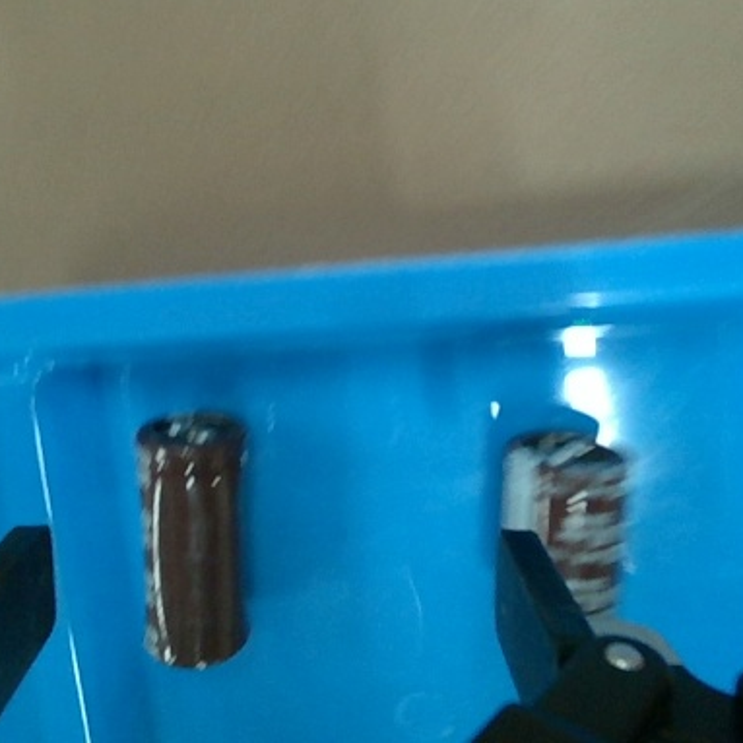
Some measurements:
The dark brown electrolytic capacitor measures 0.024 m across.
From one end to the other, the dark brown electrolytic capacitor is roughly 0.068 m.
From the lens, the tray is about 0.171 m away.
